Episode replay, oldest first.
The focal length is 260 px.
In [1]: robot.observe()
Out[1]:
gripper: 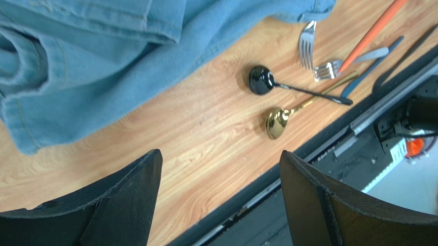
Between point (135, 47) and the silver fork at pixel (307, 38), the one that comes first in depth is point (135, 47).
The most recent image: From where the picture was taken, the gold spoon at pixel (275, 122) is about 35 cm away.
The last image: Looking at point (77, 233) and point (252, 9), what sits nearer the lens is point (77, 233).
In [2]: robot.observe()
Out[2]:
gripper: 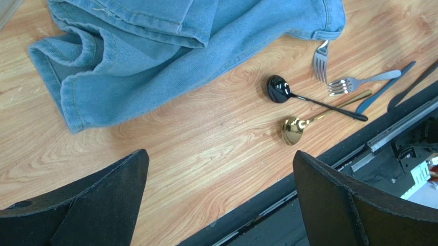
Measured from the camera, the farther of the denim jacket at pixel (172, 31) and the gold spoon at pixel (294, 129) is the gold spoon.
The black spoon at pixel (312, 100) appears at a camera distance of 41 cm.
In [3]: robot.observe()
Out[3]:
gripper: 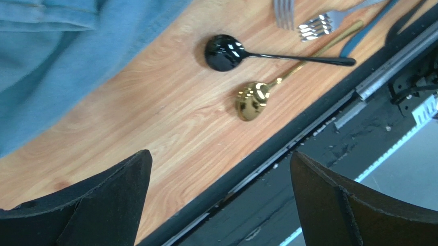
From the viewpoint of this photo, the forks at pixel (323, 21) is 32 cm away.
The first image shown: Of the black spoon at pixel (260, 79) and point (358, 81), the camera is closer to the black spoon at pixel (260, 79).
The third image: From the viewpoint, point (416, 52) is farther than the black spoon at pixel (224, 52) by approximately 11 cm.
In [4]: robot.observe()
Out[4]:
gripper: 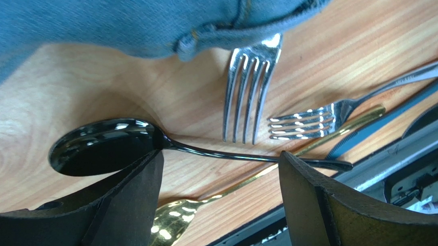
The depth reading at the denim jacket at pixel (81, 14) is 7 cm.
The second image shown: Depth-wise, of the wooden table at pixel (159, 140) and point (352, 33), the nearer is the wooden table at pixel (159, 140).
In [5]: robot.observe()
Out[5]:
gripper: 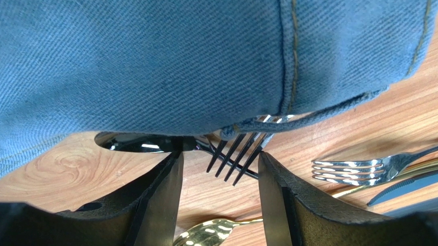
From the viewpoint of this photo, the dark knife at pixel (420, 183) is 18 cm away.
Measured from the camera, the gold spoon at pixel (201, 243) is 19 cm away.
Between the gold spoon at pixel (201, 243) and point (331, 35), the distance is 17 cm.
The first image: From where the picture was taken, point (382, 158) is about 49 cm away.
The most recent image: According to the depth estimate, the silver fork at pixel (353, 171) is 17 cm from the camera.
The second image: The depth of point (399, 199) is 8 cm.
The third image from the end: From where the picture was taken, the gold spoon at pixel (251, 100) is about 29 cm away.
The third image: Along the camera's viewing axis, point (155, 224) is 33 cm out.
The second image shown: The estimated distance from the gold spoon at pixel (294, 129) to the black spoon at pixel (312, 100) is 7 cm.
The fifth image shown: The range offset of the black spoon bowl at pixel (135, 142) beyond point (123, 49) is 6 cm.
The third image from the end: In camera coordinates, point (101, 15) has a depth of 22 cm.
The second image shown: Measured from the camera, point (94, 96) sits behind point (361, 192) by 20 cm.
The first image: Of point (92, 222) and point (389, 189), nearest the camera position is point (92, 222).
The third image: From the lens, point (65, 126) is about 26 cm away.
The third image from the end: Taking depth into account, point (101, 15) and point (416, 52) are 43 cm apart.
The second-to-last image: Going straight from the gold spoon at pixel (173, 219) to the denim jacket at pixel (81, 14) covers 15 cm.
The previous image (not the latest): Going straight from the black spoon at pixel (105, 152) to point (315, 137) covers 14 cm.
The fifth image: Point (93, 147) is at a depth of 14 cm.
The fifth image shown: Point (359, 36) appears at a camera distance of 6 cm.
